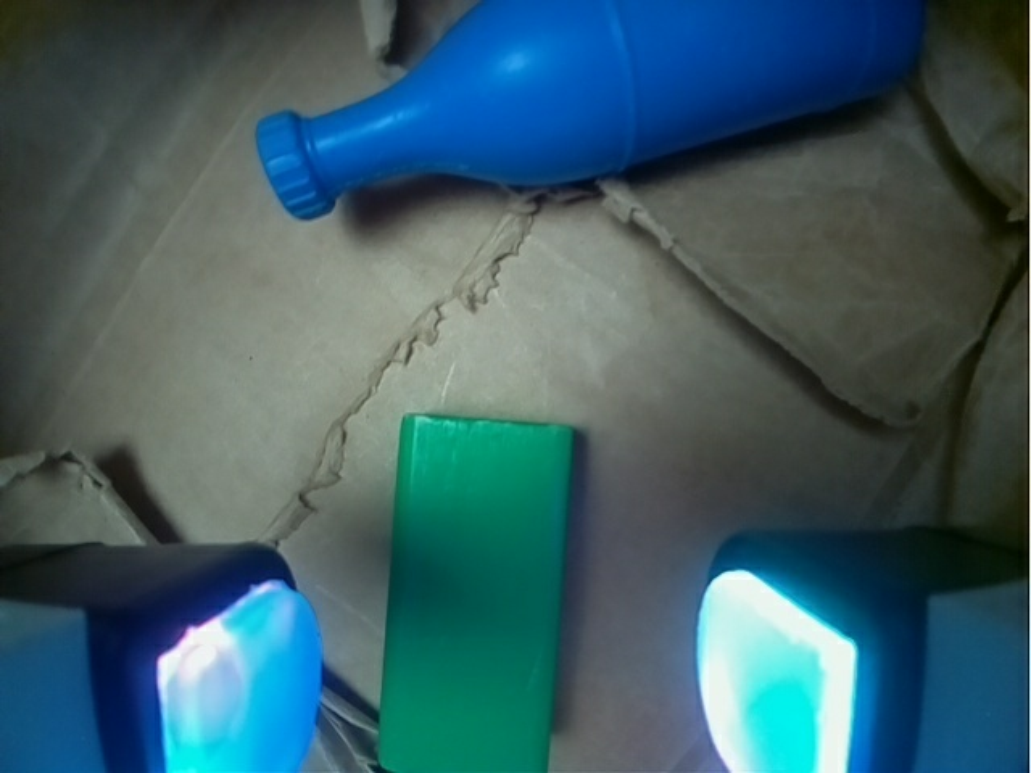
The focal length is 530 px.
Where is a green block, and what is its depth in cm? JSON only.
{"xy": [480, 503], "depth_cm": 9.0}
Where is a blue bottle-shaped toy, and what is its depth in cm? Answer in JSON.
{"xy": [542, 92], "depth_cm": 8.0}
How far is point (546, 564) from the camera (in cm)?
8.8
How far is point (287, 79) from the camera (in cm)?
11.3
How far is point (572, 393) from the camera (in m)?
0.104
